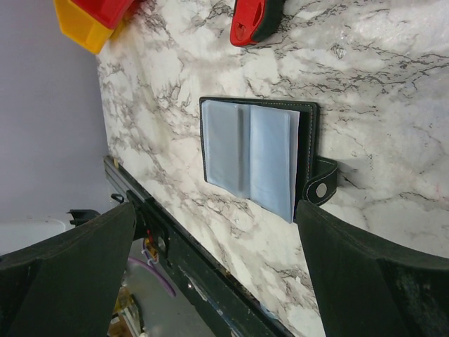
Judging by the image, how wide do you think the card holder at (248, 135) is? Roughly is fine. Answer: about 10cm
closer one? the card holder at (248, 135) / the strap at (318, 189) Answer: the strap
